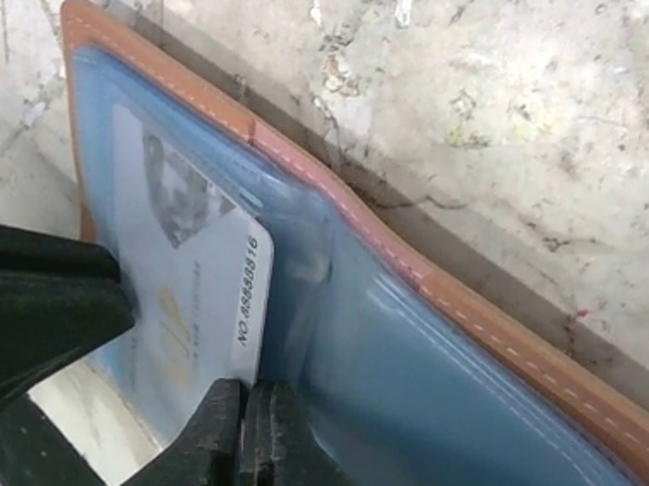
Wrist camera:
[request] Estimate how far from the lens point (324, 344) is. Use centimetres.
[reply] About 13.2cm.
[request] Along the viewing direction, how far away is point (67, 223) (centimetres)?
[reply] Around 20.7cm.
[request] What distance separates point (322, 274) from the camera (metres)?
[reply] Close to 0.128m.
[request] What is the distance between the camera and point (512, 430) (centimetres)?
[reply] The depth is 11.0cm.
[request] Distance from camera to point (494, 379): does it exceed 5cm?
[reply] yes
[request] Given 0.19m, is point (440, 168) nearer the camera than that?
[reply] yes
